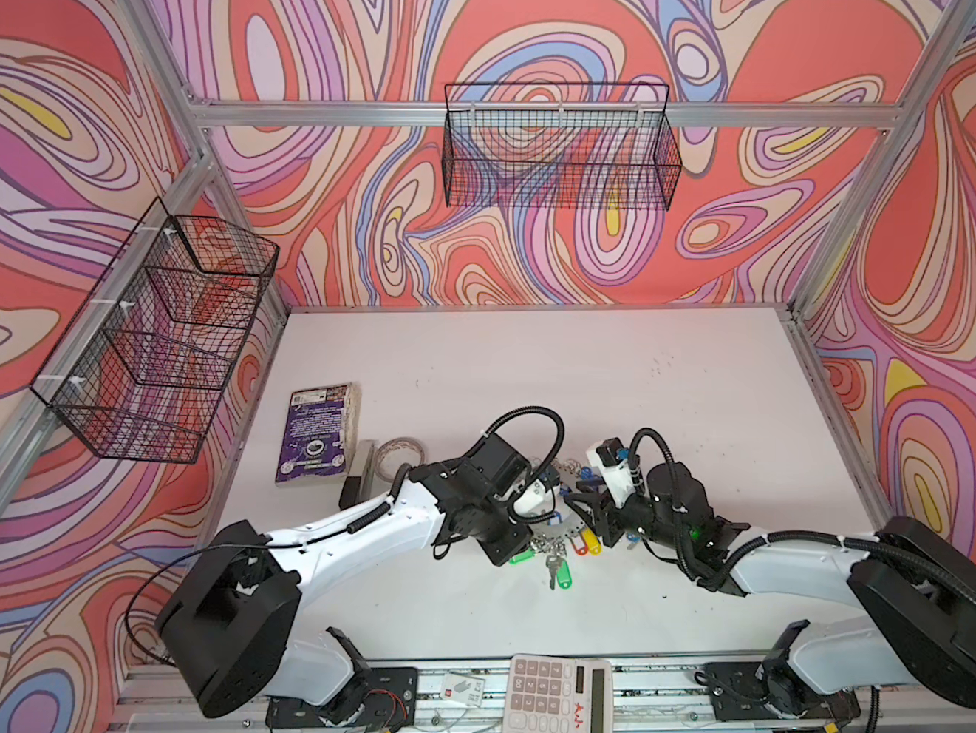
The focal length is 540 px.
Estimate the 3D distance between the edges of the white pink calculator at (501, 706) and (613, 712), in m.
0.150
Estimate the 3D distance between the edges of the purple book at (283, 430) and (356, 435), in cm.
14.0
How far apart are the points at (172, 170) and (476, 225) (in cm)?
53.5
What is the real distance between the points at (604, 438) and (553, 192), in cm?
54.0
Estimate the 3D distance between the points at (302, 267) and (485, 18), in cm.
63.4
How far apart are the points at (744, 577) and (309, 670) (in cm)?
48.6
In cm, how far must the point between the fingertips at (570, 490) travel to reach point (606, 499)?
9.8
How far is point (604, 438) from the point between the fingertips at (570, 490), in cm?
12.8
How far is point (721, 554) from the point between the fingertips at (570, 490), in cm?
26.5
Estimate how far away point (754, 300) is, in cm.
130.0
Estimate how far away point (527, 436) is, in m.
0.723
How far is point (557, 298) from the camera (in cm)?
127.0
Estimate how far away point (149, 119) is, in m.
0.837
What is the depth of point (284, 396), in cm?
107.7
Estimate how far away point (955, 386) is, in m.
0.830
